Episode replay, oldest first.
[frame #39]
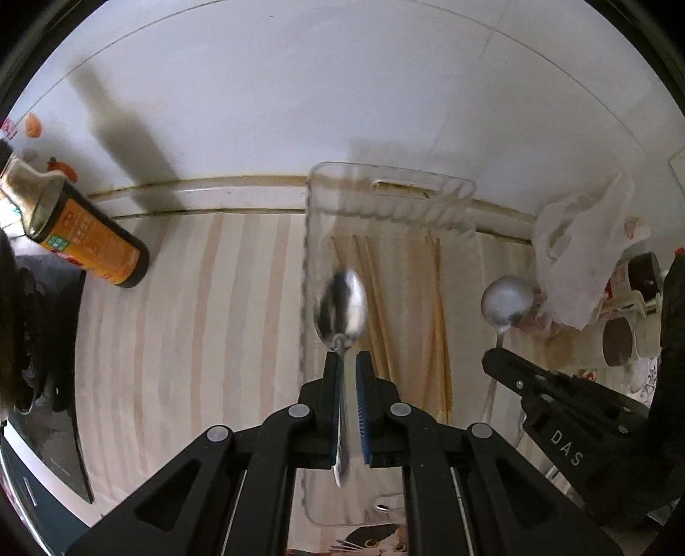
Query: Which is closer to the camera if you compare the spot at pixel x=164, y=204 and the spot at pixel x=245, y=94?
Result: The spot at pixel x=245, y=94 is closer to the camera.
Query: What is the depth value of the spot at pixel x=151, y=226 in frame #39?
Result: Looks like 26.6 centimeters.
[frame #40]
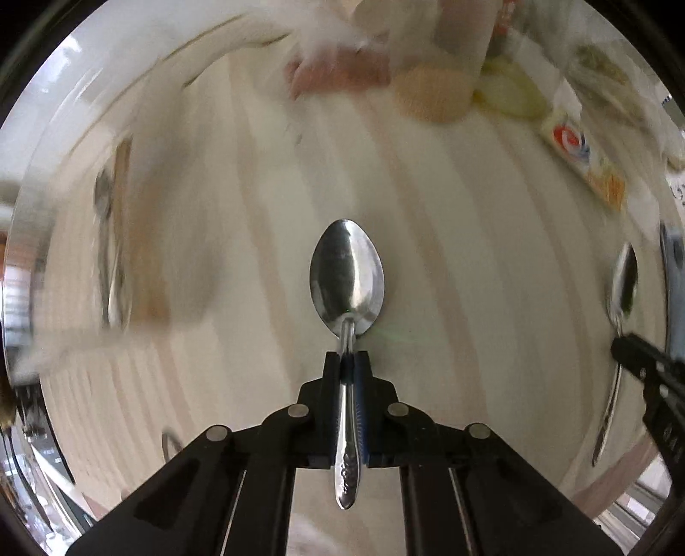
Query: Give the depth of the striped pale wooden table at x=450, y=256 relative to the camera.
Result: Roughly 12.5 centimeters.
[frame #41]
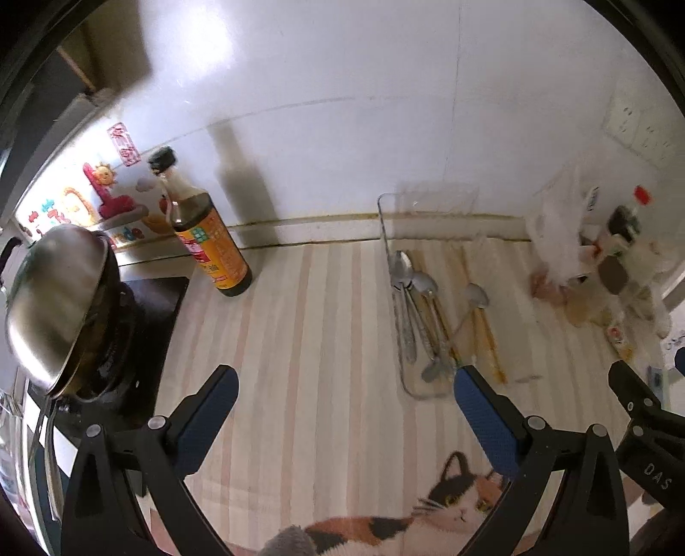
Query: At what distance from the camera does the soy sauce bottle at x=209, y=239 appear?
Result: Estimated at 29.8 centimeters.
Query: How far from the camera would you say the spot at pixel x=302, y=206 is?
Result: The depth is 39.3 centimeters.
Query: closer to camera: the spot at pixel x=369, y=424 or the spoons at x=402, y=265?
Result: The spot at pixel x=369, y=424 is closest.
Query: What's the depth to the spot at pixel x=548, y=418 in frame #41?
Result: Somewhere near 24.3 centimeters.
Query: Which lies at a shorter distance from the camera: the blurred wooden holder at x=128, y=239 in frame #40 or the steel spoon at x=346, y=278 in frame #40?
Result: The steel spoon is the nearer one.
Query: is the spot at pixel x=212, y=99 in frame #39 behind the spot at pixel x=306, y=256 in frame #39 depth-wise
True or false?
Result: false
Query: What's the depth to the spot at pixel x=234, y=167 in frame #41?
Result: Roughly 32.2 centimeters.
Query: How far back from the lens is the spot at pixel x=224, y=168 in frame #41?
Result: Depth: 32.4 centimeters.
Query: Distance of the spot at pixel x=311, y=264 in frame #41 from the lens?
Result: Somewhere near 41.7 centimeters.
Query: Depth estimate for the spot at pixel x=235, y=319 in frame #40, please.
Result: That's 13.7 centimeters.
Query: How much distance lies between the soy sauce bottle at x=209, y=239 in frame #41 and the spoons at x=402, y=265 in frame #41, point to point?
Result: My estimate is 28.0 centimeters.
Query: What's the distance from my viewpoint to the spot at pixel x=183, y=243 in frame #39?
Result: It's 26.5 centimeters away.
